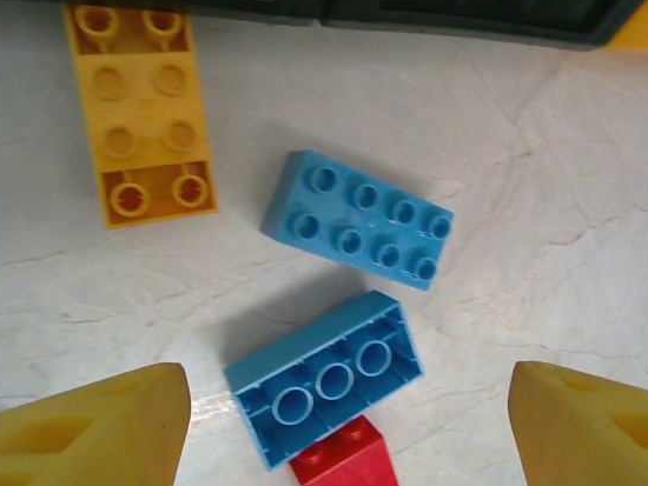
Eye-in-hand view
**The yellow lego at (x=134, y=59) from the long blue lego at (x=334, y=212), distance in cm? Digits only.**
7.4

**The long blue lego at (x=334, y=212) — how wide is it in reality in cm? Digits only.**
3.1

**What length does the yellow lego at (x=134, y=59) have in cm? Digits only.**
5.8

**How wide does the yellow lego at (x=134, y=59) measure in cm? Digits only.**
3.1

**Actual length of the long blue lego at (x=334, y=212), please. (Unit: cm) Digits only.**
6.5

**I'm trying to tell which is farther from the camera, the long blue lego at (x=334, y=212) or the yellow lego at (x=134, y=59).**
long blue lego

